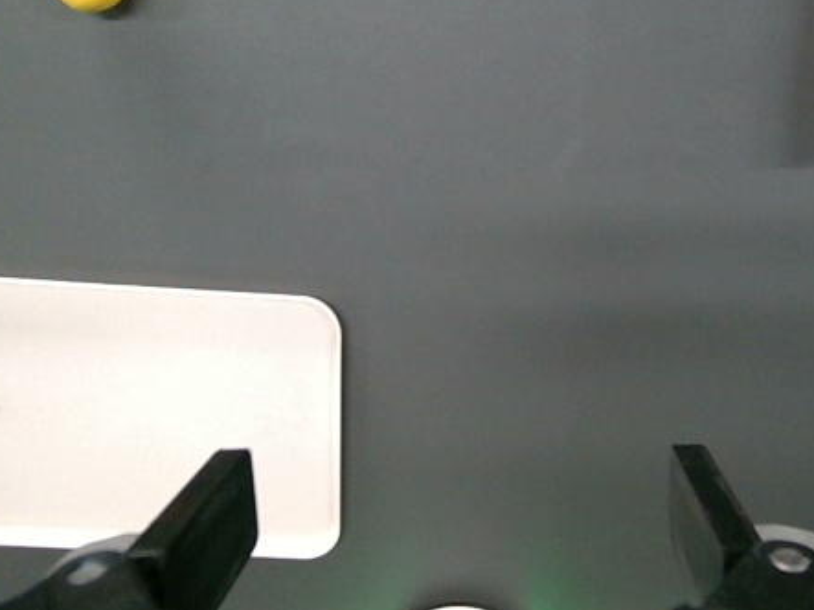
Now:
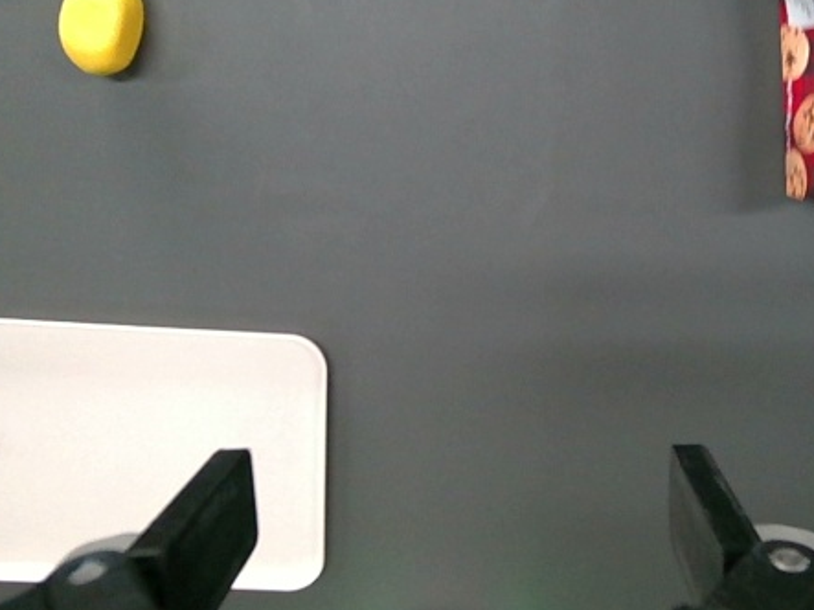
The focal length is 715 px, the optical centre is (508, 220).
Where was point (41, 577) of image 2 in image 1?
[50, 542]
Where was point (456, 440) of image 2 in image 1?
[479, 406]
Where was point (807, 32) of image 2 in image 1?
out of view
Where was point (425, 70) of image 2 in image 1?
[446, 7]
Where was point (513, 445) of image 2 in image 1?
[539, 413]
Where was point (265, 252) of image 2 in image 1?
[274, 207]
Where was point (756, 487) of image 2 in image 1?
[795, 458]
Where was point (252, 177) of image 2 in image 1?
[258, 125]
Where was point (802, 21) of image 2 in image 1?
out of view
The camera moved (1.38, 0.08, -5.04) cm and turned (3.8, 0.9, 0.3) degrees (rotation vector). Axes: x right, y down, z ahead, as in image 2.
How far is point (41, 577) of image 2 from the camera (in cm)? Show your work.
Match in image 1: (50, 542)
Lens distortion: small
With the camera's turn undone = (50, 542) rotated by (-3.8, -0.9, -0.3) degrees = (20, 607)
Parallax in y = 607 − 577 = 30 px
Pixels from centre = 607 − 220 = 387 px
Depth = (focal length × move down − pixels from centre × move ahead) / parallax = (715 × 0.08 − 387 × (-5.04)) / 30 = (57.2 − (-1950.48)) / 30 = 2007.68 / 30 = 66.9 cm
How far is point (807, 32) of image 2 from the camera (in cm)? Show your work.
Match in image 1: out of view, so can't triangulate
Depth by eye ≈ 58.5 cm
